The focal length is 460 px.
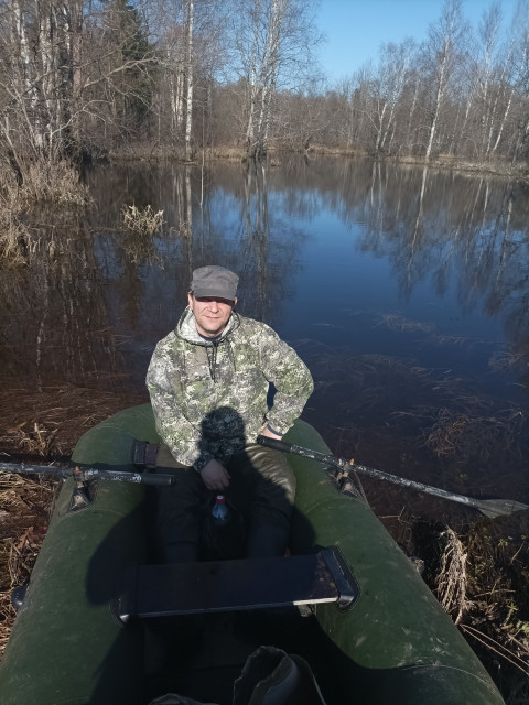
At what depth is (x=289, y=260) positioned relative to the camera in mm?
10539

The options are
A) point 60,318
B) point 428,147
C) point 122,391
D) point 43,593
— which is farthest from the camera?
point 428,147

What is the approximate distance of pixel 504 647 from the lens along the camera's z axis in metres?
2.61

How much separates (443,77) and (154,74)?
2101cm

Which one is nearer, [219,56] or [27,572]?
[27,572]

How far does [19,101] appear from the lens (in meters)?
11.6

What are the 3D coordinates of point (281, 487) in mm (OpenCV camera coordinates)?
(103, 817, 2783)

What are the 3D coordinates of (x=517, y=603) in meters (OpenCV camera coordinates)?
(1.63, 1.62, 2.97)

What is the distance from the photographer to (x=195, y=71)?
76.7ft

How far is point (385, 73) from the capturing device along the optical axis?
38.8 metres

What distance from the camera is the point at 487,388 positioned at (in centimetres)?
601

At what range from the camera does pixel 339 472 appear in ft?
9.62

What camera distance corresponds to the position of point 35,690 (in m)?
1.62

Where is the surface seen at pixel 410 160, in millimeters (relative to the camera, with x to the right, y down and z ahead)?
(11018, -14510, 34719)

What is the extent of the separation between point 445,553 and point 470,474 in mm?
1598

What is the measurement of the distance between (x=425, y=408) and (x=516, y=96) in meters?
36.3

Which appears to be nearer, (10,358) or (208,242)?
(10,358)

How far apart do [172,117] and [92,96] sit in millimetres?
11991

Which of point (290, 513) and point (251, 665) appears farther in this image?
point (290, 513)

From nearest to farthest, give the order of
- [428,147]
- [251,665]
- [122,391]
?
[251,665]
[122,391]
[428,147]

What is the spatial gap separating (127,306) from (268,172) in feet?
62.2

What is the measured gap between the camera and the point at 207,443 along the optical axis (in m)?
2.89

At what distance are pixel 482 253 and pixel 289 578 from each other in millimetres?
11412
